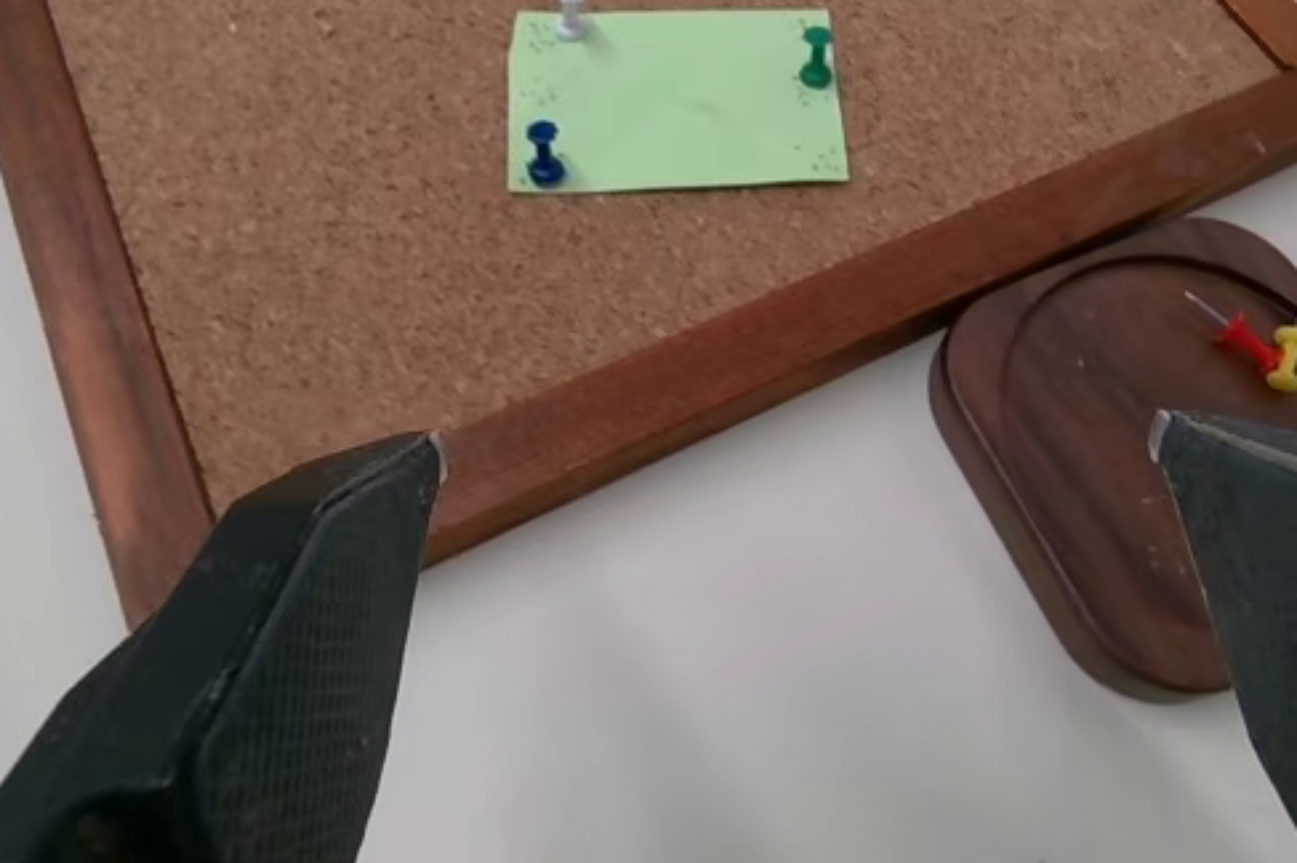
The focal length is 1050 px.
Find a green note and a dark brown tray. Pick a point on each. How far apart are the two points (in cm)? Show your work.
Green note: pixel (675, 97), depth ≈ 23.6 cm
Dark brown tray: pixel (1117, 507), depth ≈ 20.1 cm
Offset in the image plane ≈ 12.2 cm
Depth offset = 23.6 − 20.1 = 3.5 cm
Total distance = √(offset in the image plane² + depth offset²) = √(12.2² + 3.5²) = 12.7 cm
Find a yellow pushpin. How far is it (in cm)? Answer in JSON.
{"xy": [1285, 360], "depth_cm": 21.5}
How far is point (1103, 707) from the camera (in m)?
0.193
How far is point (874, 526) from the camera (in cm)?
20.6
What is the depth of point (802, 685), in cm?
19.1
